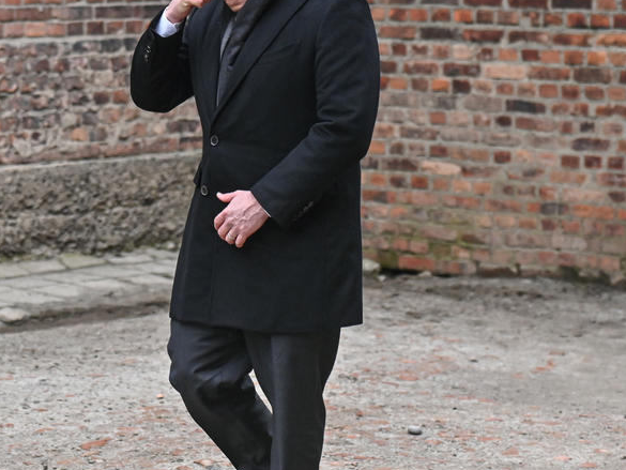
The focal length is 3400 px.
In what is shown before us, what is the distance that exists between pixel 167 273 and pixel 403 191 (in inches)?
57.9

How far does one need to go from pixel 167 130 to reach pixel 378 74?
11502 mm

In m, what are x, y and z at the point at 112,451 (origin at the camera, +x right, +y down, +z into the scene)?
(-0.72, 0.78, 12.28)

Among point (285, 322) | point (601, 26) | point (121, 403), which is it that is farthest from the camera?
point (601, 26)

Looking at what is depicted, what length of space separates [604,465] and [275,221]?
10.7 ft

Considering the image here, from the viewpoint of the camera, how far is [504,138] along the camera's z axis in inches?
736

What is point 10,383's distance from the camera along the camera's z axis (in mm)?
14298

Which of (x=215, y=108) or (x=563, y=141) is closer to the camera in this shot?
(x=215, y=108)

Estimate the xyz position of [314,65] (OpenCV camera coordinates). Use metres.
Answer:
(0.00, -0.45, 9.09)

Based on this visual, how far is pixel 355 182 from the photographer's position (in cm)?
941

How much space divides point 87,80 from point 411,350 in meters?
4.71

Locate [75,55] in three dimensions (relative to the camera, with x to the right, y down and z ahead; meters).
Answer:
(-1.37, -1.04, 19.68)

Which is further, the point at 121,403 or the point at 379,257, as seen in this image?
the point at 379,257

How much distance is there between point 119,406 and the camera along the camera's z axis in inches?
534

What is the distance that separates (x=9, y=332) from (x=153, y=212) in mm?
4101

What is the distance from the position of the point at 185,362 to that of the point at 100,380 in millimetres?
5160

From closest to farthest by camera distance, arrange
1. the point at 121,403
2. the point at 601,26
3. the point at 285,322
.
the point at 285,322
the point at 121,403
the point at 601,26

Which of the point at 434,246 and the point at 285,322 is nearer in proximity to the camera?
the point at 285,322

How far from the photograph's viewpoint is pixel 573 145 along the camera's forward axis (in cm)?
1829

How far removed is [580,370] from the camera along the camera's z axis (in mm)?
15005

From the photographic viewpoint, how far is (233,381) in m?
9.37

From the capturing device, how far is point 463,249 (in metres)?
19.2

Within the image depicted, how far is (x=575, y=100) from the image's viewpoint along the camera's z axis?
716 inches
